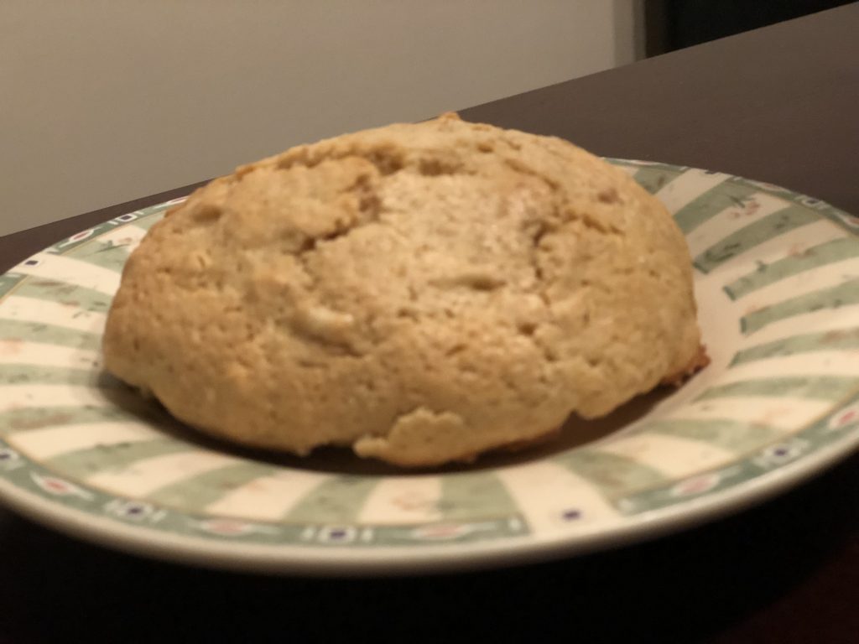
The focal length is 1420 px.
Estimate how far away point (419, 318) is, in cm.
23.0
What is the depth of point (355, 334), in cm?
23.1
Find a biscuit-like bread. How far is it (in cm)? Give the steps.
Position in the image: (408, 294)
Opposite edges: (108, 320), (688, 273)
Size in the image = √((688 − 108)² + (320 − 273)²) = 582 px
Actual size ≈ 9.8 cm
Distance from the camera = focal length × actual size / size in the image = 1420 × 9.8 / 582 = 23.9 cm
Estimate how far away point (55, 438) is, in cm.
23.1
